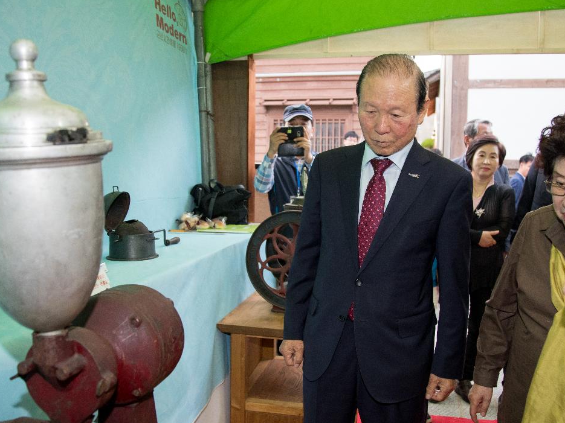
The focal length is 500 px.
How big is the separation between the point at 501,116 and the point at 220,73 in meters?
4.82

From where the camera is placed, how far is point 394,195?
1609mm

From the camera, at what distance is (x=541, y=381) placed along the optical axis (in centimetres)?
143

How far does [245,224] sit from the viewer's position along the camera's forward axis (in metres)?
3.88

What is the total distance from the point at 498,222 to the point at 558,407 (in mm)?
1981

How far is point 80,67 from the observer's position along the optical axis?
2.54 metres

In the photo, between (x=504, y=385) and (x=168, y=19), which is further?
(x=168, y=19)

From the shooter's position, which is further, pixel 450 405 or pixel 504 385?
pixel 450 405

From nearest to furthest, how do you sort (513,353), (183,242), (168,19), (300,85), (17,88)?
(17,88) → (513,353) → (183,242) → (168,19) → (300,85)

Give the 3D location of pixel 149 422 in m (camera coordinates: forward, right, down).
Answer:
(0.91, -0.24, 0.39)

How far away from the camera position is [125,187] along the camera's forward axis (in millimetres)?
2941

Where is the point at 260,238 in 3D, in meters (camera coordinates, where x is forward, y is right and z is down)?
(2.56, -0.11, 0.14)

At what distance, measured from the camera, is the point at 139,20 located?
124 inches

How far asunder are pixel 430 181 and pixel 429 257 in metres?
0.25

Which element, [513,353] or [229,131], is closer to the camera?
[513,353]

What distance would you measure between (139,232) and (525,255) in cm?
161

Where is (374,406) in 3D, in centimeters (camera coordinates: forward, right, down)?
(164, 31, 65)

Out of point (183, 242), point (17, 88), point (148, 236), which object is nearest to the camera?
point (17, 88)

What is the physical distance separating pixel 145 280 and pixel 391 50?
10.4ft

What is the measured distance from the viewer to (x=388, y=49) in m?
4.19

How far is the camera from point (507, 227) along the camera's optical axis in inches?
125

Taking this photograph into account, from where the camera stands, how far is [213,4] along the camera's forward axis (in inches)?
163

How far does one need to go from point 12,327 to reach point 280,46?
3.40m
